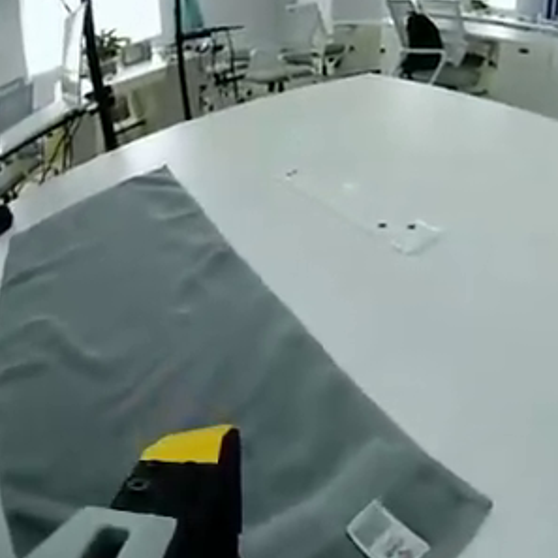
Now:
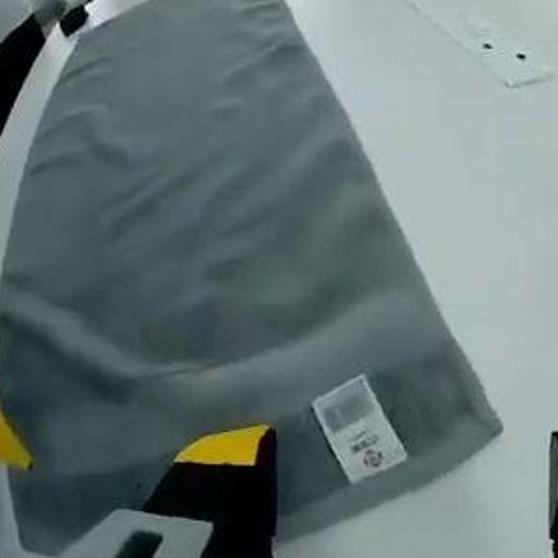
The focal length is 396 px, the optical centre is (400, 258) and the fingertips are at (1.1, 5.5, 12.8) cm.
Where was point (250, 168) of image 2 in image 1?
[225, 366]
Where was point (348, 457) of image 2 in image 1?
out of view
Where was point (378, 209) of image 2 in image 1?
[341, 380]
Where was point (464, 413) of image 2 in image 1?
[459, 503]
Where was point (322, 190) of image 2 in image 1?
[293, 375]
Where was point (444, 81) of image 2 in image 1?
[358, 265]
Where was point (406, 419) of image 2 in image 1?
[418, 521]
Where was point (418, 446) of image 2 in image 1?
[434, 537]
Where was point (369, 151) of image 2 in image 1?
[316, 337]
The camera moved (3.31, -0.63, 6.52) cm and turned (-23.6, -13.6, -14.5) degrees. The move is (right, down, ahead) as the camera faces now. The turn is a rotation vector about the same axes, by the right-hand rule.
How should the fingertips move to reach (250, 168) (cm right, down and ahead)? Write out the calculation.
Same point in image 1: (225, 366)
Lens distortion: too large to triangulate
Depth ≈ 25.7 cm
Right of the camera ≈ -10.5 cm
Down from the camera ≈ -6.3 cm
From the fingertips = (right, down, depth) − fingertips = (-10.5, -6.3, 25.7) − (1.1, 5.5, 12.8) = (-11.6, -11.8, 12.9) cm
Would closing now pinch that exact spot? no
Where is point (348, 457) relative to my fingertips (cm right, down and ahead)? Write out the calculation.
Same point in image 1: out of view, so can't triangulate
Depth ≈ 17.2 cm
Right of the camera ≈ -2.5 cm
Down from the camera ≈ 9.6 cm
From the fingertips = (right, down, depth) − fingertips = (-2.5, 9.6, 17.2) − (1.1, 5.5, 12.8) = (-3.6, 4.1, 4.4) cm
Would closing now pinch that exact spot? no
